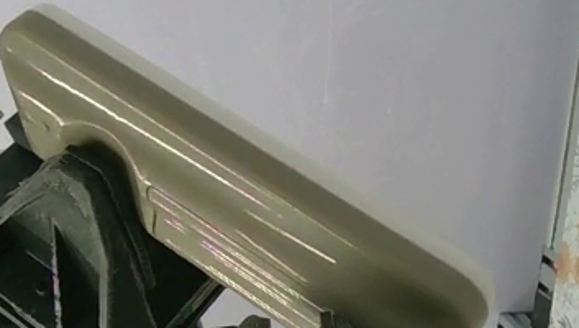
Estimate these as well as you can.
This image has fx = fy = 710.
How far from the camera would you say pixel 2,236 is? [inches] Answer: I'd estimate 9.1 inches.
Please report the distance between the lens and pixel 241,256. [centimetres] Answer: Its depth is about 16.1 centimetres.
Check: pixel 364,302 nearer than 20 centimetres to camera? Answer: Yep.
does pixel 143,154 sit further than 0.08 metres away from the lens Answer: Yep.
